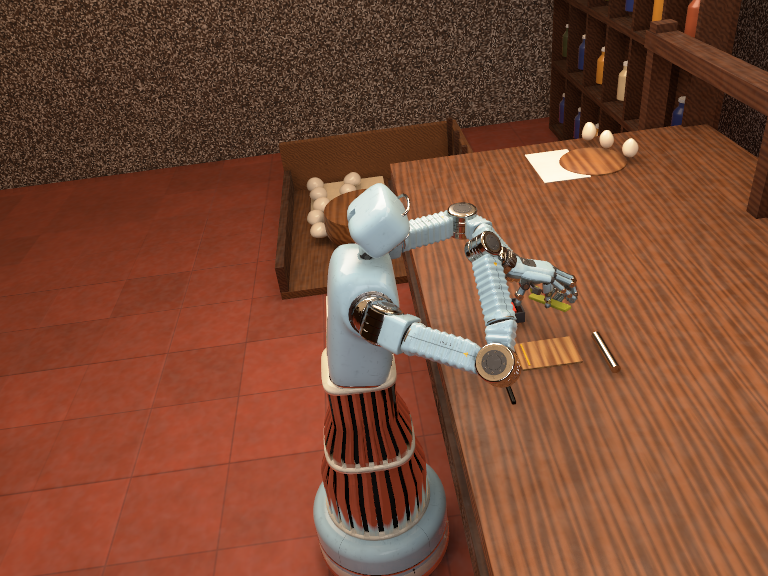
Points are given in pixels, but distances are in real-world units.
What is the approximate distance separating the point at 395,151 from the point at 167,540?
125.15 inches

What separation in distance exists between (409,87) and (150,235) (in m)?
2.46

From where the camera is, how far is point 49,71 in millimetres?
5188

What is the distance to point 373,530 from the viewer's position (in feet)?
6.90

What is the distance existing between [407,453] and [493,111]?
431.1 centimetres

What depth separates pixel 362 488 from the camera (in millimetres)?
2046

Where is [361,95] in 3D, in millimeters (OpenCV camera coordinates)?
(-190, -1629, 5517)

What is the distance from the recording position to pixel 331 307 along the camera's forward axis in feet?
5.61

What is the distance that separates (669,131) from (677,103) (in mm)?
409

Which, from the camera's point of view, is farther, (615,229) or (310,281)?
(310,281)

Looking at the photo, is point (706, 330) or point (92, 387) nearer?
point (706, 330)

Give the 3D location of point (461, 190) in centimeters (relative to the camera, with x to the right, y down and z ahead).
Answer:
(34.8, -43.7, 292.6)

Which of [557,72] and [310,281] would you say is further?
[557,72]

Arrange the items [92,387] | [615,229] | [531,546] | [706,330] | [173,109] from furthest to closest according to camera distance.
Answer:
1. [173,109]
2. [92,387]
3. [615,229]
4. [706,330]
5. [531,546]

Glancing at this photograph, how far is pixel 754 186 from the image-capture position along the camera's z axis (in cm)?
244.6

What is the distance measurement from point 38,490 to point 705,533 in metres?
2.58

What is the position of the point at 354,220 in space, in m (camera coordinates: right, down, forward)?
(-0.074, -0.169, 1.631)

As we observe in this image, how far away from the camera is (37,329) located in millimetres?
3800

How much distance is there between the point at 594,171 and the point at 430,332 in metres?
1.71

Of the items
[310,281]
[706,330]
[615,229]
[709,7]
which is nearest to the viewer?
[706,330]

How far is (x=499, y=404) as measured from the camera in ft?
5.90

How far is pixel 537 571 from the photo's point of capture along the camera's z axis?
1379 millimetres

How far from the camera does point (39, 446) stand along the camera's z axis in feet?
9.82
